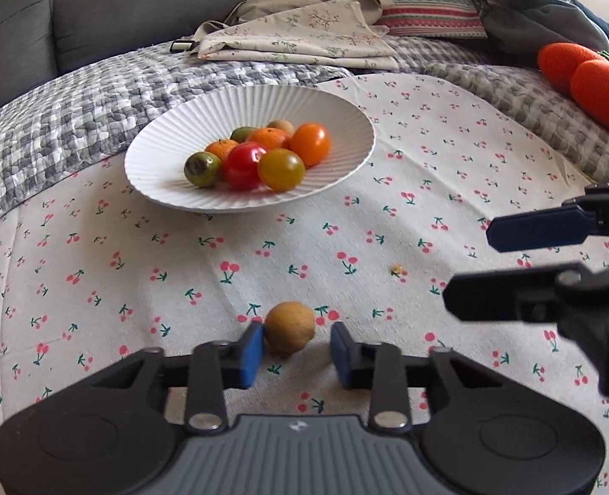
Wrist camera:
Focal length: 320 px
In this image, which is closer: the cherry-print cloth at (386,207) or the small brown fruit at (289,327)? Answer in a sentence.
The small brown fruit is closest.
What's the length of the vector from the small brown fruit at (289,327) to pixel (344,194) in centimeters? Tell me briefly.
approx 13.9 cm
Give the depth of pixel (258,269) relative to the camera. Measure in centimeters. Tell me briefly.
20.2 cm.
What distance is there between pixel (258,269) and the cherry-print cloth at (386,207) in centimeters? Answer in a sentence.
The distance is about 10.9 cm.
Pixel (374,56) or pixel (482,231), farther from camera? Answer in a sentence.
It's pixel (374,56).
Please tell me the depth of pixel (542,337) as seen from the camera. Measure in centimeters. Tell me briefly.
Maybe 15.7 cm.
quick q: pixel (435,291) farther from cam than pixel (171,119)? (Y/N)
N
